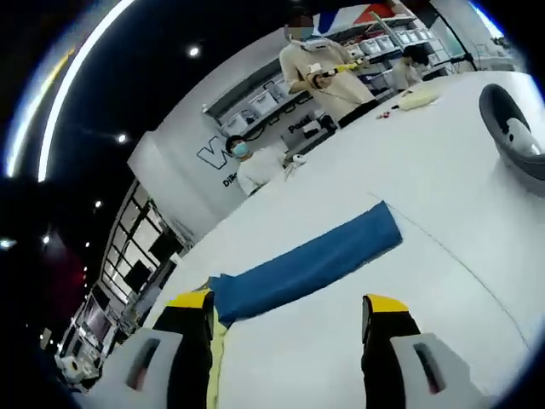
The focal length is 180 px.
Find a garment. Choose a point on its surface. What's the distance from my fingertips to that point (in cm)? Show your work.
Where the fingertips would meet: pixel (297, 285), depth ≈ 12.8 cm
Garment: pixel (258, 169), depth ≈ 160.1 cm
Ahead = object depth − fingertip depth = 160.1 − 12.8 = 147.3 cm
Right of the fingertips ≈ -23.1 cm
Down from the fingertips ≈ -44.6 cm
Total distance = √(ahead² + right² + down²) = √(147.3² + (-23.1)² + (-44.6)²) = 155.6 cm
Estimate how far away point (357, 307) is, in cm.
14.9
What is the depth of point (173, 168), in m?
2.40
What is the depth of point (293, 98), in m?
1.77
